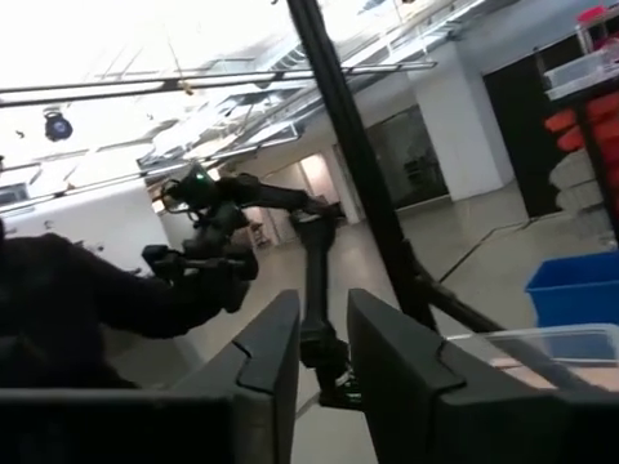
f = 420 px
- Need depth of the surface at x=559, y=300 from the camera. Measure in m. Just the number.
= 2.03
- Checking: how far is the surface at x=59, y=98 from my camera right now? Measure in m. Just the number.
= 2.57
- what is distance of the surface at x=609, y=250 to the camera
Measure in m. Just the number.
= 2.36
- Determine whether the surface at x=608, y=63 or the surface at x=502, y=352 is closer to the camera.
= surface at x=502, y=352
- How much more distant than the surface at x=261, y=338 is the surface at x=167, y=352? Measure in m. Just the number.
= 1.28
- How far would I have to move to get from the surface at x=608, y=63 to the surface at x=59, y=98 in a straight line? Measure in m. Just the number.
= 3.13
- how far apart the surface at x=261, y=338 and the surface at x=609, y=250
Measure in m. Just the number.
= 2.80
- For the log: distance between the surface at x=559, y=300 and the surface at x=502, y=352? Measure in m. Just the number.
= 1.73
